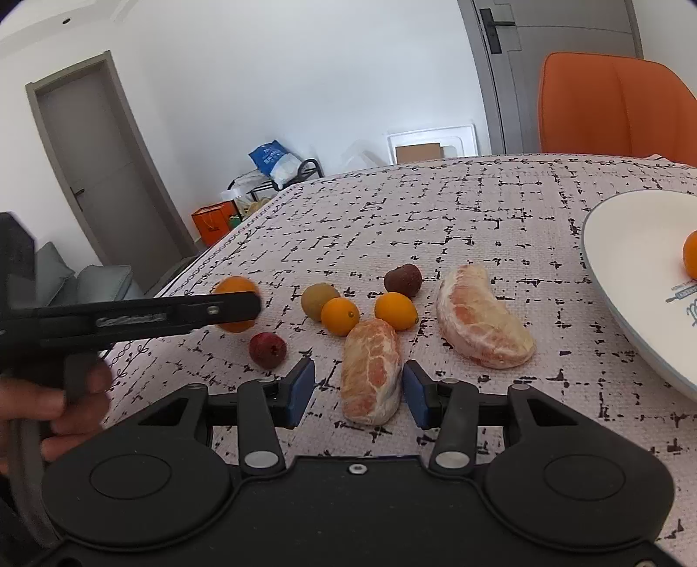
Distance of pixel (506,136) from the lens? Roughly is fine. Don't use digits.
One thousand three hundred forty-six millimetres.
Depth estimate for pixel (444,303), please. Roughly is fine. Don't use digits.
One hundred eighty-three millimetres.
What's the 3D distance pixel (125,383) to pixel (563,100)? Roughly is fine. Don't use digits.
Seven hundred eighty-six millimetres.
